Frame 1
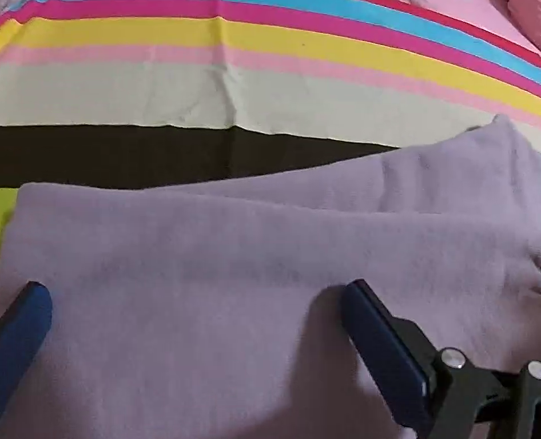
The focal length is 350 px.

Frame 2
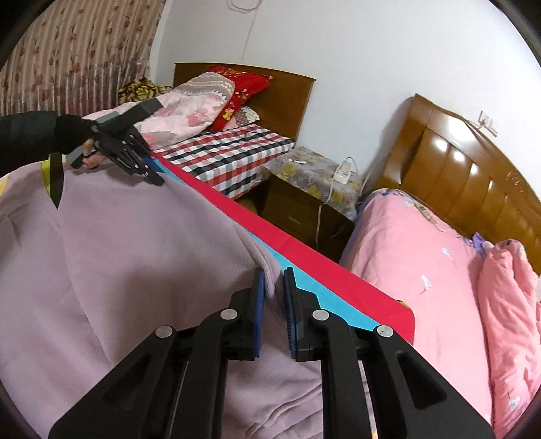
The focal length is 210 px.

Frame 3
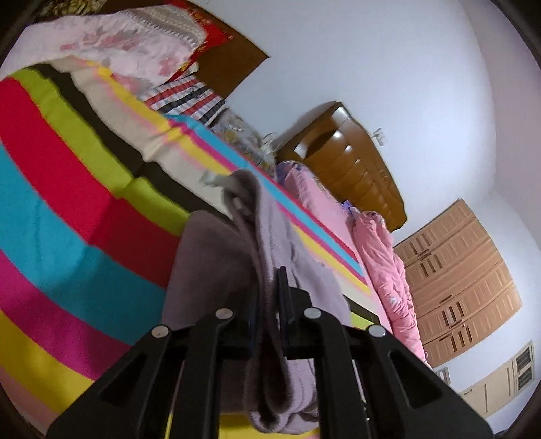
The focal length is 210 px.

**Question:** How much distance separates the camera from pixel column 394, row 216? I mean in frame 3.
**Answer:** The depth is 220.0cm.

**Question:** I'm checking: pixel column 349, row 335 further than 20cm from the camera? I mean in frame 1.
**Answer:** no

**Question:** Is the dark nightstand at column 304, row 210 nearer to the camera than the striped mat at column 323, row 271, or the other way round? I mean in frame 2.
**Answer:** The striped mat is the nearer one.

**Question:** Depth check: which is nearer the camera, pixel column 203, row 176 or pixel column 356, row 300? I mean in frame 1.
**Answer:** Pixel column 356, row 300 is the nearer one.

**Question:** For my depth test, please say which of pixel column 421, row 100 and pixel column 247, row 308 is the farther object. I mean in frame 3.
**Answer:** Pixel column 421, row 100 lies farther out.

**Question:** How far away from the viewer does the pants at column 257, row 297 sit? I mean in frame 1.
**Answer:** I'd estimate 11.2cm.

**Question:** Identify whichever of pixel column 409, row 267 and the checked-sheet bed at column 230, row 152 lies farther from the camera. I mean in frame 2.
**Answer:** My answer is the checked-sheet bed at column 230, row 152.

